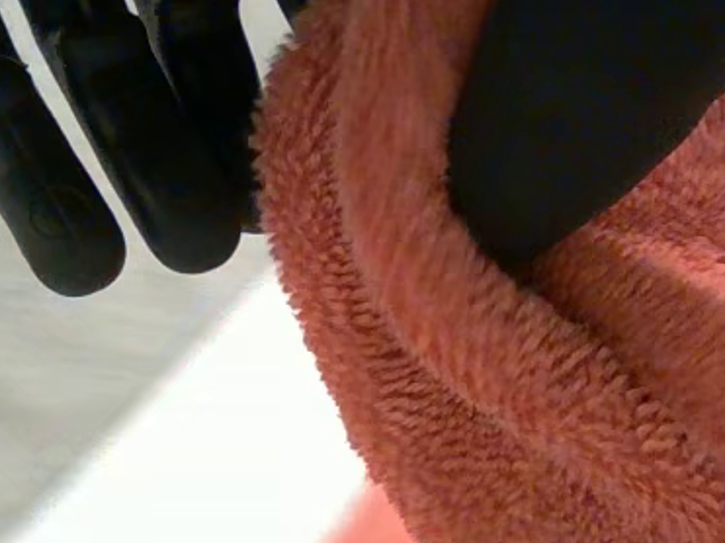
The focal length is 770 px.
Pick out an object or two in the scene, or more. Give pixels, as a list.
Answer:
- fluffy orange cloth (591, 448)

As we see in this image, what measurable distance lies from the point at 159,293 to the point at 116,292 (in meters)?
0.039

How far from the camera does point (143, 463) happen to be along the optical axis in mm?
524

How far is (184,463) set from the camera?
0.475 m

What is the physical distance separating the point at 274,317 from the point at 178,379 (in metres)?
0.099

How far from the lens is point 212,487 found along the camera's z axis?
42.4 cm

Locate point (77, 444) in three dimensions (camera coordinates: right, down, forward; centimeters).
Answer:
(-22.2, 13.5, 57.7)

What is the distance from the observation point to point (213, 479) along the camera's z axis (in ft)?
1.410

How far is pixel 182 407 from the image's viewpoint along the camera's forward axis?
0.576m

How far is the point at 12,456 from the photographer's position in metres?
0.544

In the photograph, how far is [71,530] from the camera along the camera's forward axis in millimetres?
499

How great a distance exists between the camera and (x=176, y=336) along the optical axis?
645 millimetres

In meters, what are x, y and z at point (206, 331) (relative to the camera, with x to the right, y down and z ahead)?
(-0.138, 0.052, 0.665)
